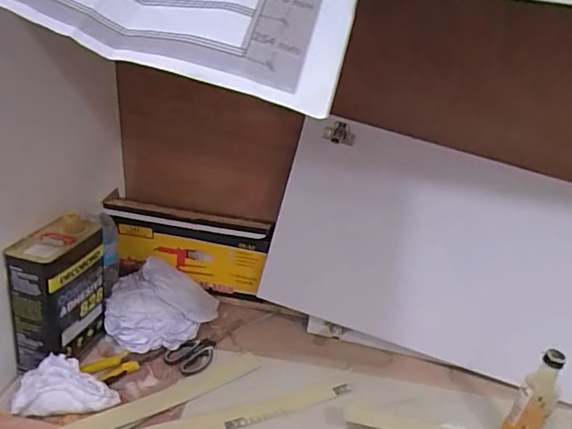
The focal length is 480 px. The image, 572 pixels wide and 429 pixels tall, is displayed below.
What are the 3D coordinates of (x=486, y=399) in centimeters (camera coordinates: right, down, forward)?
(38.7, 35.8, 92.7)

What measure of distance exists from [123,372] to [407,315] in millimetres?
592

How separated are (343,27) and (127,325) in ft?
2.507

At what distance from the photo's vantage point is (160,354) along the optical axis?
961mm

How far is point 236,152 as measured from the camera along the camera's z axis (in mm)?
1037

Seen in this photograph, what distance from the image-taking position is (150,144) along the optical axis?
112.6 centimetres

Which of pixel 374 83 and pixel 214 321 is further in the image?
pixel 214 321

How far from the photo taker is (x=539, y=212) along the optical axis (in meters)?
0.913

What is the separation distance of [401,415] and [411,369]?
0.121 metres

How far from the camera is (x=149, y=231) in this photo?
3.540ft

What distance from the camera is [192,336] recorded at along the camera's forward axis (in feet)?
3.279

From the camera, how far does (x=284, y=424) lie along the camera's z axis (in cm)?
85.8

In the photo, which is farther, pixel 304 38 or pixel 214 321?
pixel 214 321

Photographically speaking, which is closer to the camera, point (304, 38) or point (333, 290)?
point (304, 38)

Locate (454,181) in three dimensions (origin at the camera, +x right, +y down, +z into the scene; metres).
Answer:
(0.333, -0.066, 0.952)

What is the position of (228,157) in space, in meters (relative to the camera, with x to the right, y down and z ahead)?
(-0.126, -0.126, 1.058)

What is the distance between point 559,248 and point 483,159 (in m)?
0.220

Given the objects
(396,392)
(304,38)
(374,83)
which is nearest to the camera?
(304,38)

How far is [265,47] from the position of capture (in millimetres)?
392

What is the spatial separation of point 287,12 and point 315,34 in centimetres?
3.7

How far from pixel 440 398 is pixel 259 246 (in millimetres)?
471

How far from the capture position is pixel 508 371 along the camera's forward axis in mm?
966

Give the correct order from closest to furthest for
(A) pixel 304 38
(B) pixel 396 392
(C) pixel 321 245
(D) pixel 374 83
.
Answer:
(A) pixel 304 38
(D) pixel 374 83
(B) pixel 396 392
(C) pixel 321 245
